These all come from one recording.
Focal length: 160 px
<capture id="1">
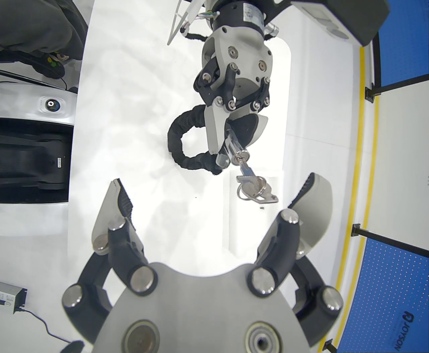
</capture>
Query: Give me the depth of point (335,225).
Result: It's roughly 1.583m from the lens.
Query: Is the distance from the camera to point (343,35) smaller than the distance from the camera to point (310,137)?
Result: yes
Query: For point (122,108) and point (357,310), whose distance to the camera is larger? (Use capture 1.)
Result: point (357,310)
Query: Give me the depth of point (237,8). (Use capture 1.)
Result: Point (237,8) sits about 0.152m away.
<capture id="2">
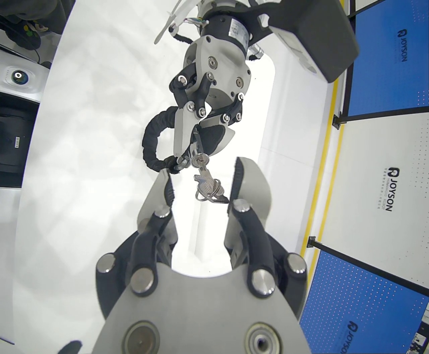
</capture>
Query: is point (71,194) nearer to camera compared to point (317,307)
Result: yes
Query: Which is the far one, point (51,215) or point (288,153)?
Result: Point (288,153), by depth.
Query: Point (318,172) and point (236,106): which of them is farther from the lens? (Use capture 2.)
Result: point (318,172)
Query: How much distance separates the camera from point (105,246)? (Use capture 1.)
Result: That's 0.072m.
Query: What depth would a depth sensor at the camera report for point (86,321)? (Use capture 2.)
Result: Point (86,321) sits about 0.366m away.
